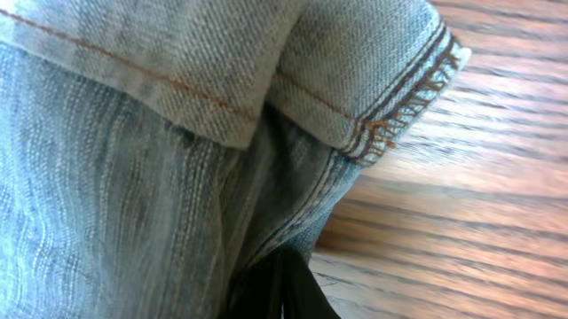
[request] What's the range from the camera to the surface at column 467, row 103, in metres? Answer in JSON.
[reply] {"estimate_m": 0.090}
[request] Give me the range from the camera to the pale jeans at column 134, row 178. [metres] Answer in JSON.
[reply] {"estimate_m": 0.093}
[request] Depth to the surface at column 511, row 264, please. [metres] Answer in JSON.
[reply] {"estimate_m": 0.095}
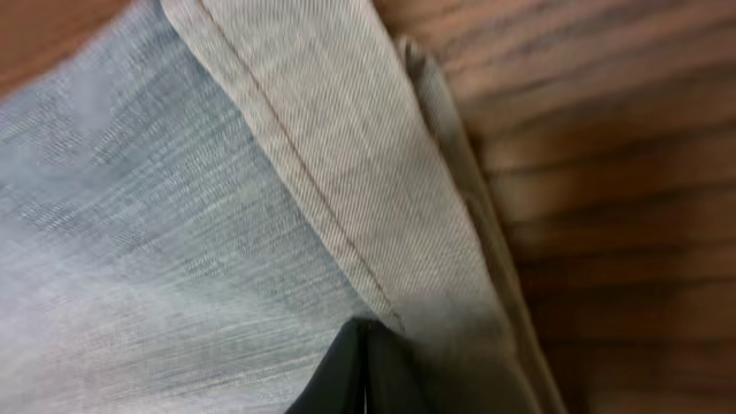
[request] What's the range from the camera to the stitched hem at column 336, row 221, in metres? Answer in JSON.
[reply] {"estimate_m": 0.093}
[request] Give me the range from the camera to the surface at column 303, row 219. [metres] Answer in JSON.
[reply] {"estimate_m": 0.097}
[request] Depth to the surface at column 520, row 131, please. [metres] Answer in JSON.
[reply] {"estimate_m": 0.080}
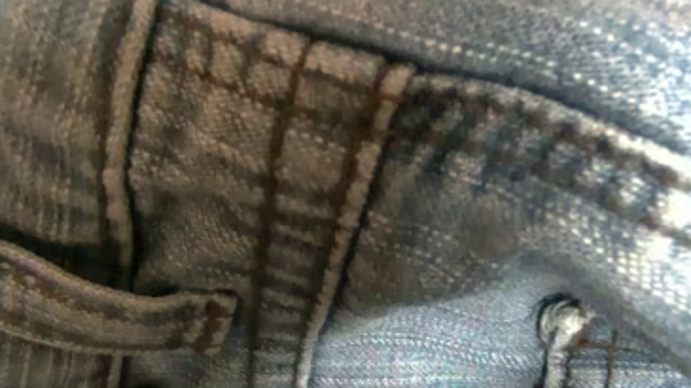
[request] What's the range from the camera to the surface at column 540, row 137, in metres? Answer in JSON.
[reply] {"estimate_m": 0.071}
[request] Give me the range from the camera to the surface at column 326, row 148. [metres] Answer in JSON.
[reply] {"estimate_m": 0.081}
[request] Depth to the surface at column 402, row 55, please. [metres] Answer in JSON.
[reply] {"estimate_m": 0.075}
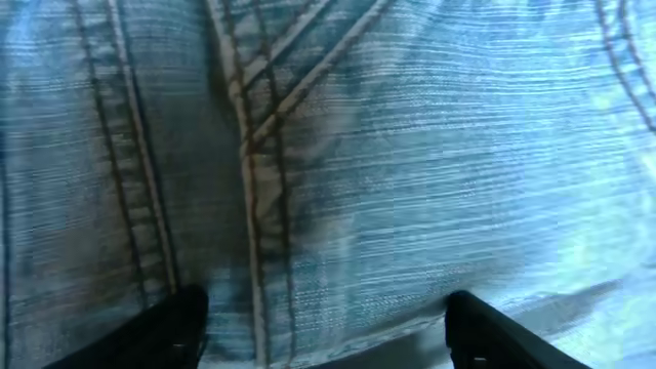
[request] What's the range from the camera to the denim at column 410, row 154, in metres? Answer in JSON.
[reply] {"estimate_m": 0.095}
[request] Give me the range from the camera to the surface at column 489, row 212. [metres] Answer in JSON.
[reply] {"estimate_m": 0.101}
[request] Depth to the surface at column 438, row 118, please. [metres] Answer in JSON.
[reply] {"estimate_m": 0.094}
